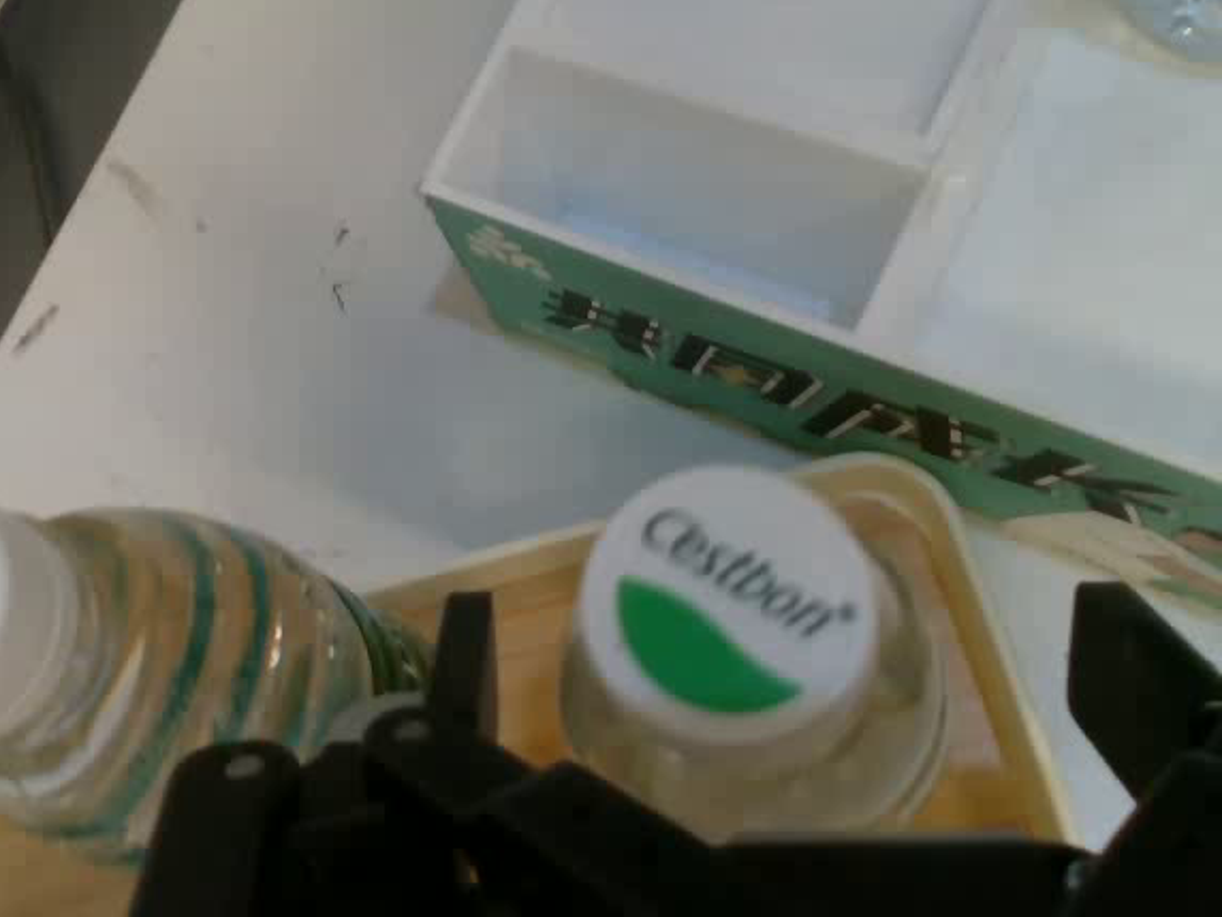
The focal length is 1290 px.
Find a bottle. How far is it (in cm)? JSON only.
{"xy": [71, 650], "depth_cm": 17.1}
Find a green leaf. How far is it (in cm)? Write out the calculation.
Pixel: (682, 650)
Endpoints: (617, 603), (761, 710)
Apparent span = √((761 - 617)² + (710 - 603)²) = 179 px
Real span ≈ 1.9 cm
Depth = focal length · real span / apparent span = 1290 · 1.9 / 179 = 13.7 cm
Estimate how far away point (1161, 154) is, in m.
0.339
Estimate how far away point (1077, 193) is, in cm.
34.0
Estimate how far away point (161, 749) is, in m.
0.189
